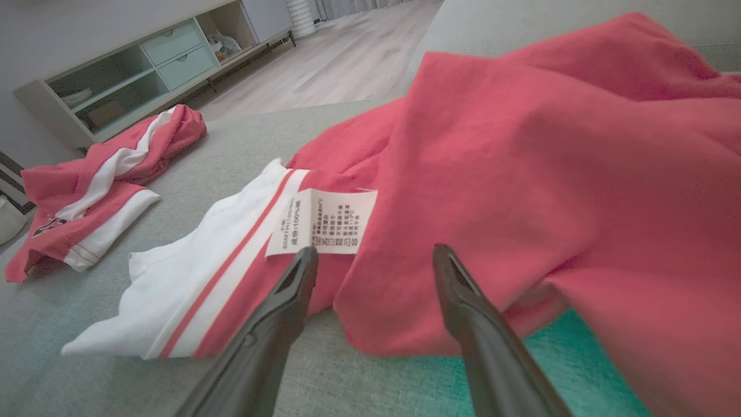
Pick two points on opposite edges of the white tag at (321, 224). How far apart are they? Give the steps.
True size ≈ 2.6 cm
Edge pixels: (320, 191), (322, 253)
Size in pixels = √((322 - 320)² + (253 - 191)²) = 62 px
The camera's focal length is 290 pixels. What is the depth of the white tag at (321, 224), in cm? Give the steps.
Distance from the camera = focal length × true size / size in pixels = 290 × 2.6 / 62 = 12.2 cm
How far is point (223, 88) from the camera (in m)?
2.21
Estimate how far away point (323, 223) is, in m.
0.12
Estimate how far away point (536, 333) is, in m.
0.11
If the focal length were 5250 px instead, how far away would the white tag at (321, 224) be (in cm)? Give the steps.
Distance from the camera = focal length × true size / size in pixels = 5250 × 2.6 / 62 = 220.2 cm
